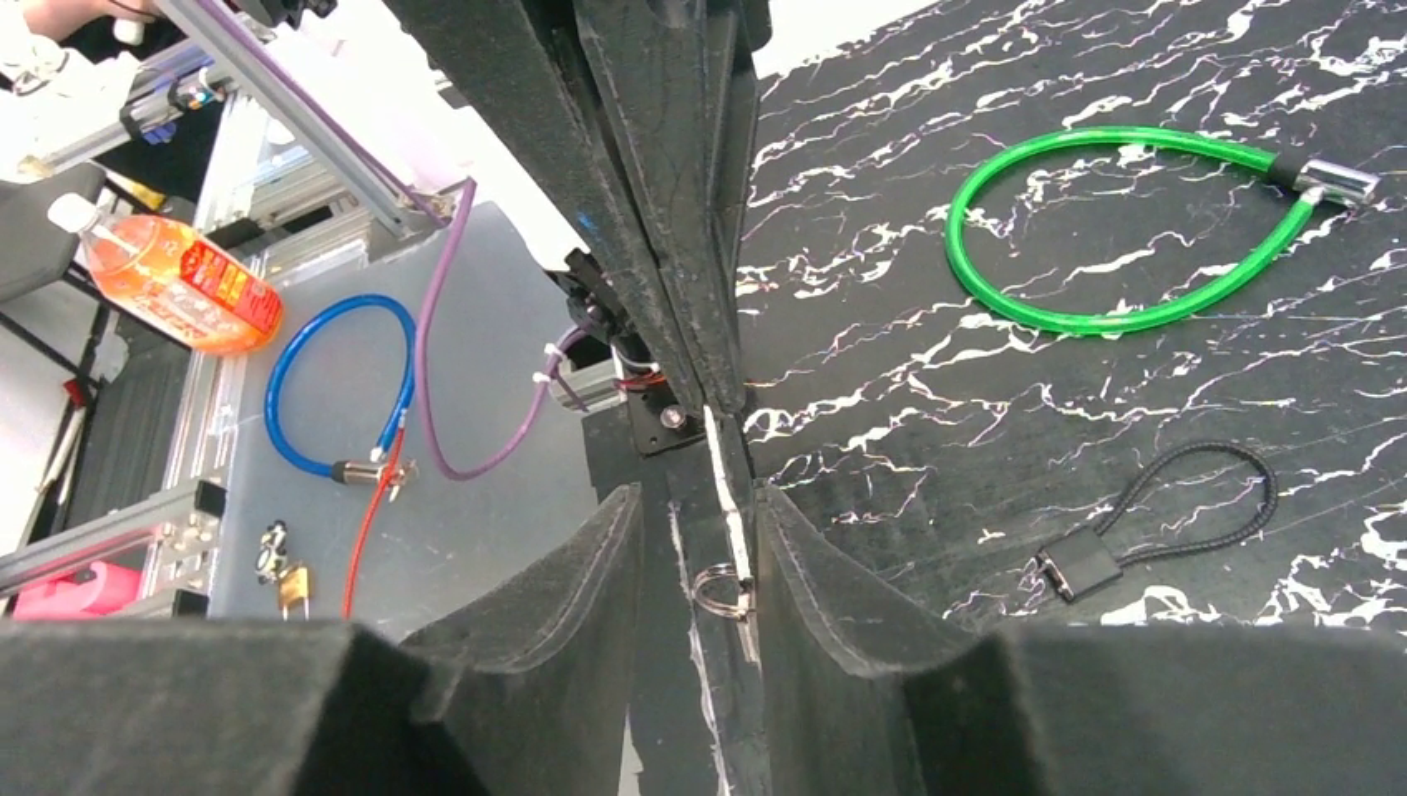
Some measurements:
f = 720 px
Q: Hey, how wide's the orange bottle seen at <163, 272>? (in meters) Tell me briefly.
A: The orange bottle seen at <163, 272>: about 0.100 m.
